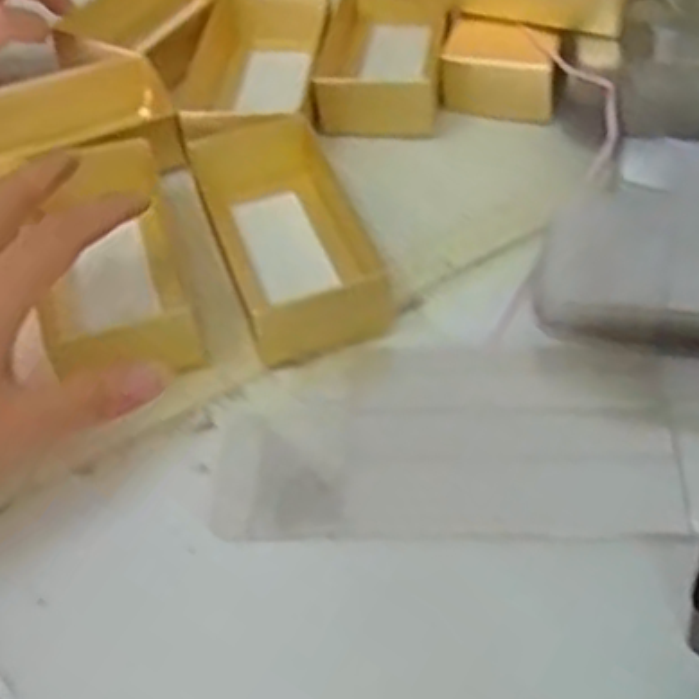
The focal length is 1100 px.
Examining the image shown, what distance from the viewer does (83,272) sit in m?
0.478

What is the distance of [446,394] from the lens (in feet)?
1.356

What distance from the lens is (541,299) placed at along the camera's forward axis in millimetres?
419

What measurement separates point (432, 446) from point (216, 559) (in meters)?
0.086

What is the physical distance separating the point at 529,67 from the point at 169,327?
0.214 m

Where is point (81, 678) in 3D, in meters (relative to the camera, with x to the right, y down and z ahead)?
(-0.081, 0.100, 0.342)

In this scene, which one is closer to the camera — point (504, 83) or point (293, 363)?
point (293, 363)

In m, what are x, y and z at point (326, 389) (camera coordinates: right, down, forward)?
(-0.009, 0.015, 0.419)

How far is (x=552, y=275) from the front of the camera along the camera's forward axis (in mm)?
425

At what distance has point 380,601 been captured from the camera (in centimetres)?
35.7

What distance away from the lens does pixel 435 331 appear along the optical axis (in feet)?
1.432

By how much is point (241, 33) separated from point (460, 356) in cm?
23.9

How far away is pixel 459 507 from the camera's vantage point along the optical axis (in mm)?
378

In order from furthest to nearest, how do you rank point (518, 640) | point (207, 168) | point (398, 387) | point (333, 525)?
point (207, 168) → point (398, 387) → point (333, 525) → point (518, 640)

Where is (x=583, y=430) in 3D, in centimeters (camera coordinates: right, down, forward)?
(8.6, 3.0, 40.0)

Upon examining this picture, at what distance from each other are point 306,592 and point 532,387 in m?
0.119

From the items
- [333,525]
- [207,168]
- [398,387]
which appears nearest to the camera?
[333,525]

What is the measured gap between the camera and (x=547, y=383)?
0.418m

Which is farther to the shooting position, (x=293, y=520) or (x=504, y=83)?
(x=504, y=83)

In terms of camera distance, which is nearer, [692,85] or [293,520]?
[293,520]

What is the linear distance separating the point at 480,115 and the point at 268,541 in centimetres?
25.5

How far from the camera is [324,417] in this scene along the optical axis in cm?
40.9

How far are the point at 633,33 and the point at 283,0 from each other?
0.177 metres
